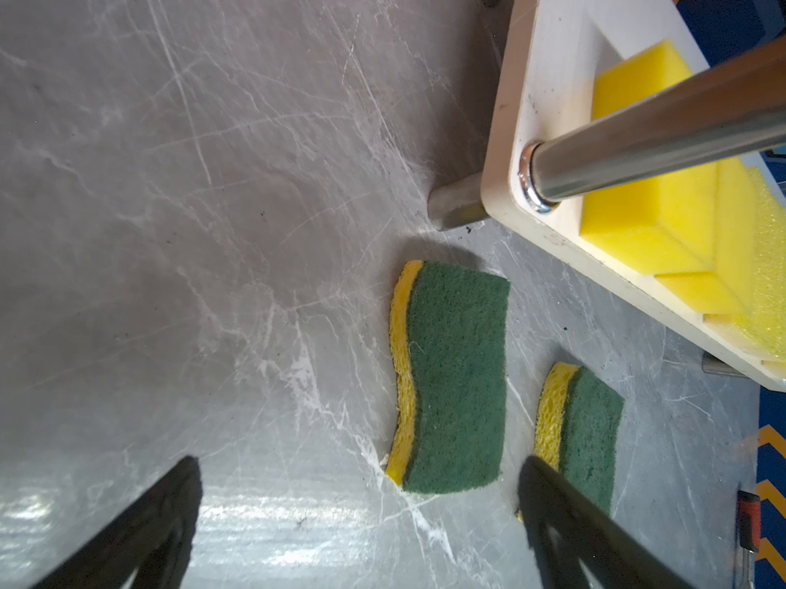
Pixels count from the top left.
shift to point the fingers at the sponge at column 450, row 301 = right: 4.9 cm, up: 0.2 cm
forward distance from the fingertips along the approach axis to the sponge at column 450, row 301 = 9.4 cm
